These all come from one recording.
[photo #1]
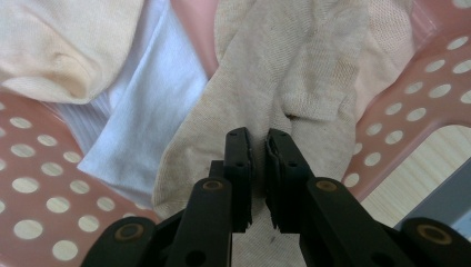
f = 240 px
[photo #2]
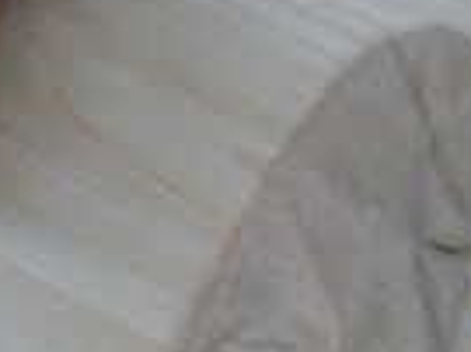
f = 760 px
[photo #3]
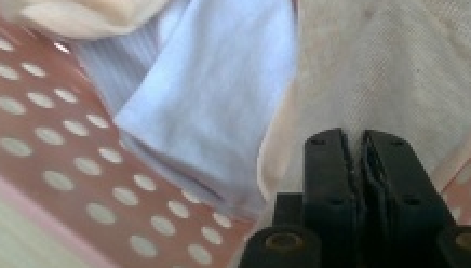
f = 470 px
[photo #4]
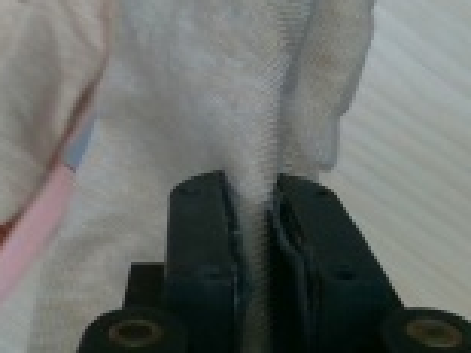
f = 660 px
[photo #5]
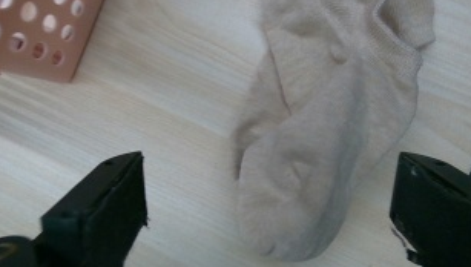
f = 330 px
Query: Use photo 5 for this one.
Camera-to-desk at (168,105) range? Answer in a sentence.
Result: The estimated depth of the desk at (168,105) from the camera is 20.6 centimetres.
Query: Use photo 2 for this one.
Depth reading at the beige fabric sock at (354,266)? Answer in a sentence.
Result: The distance between the lens and the beige fabric sock at (354,266) is 26.1 centimetres.
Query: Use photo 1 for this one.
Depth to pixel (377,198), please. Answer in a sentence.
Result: Pixel (377,198) appears at a camera distance of 17.5 centimetres.
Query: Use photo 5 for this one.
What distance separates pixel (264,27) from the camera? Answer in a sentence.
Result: The camera sees pixel (264,27) at a depth of 20.0 centimetres.
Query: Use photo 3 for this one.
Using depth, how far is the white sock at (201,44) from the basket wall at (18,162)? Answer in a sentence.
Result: In the real scene, the white sock at (201,44) and the basket wall at (18,162) are separated by 6.7 centimetres, point to point.
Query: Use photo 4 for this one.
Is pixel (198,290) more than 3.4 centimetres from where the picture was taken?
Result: yes
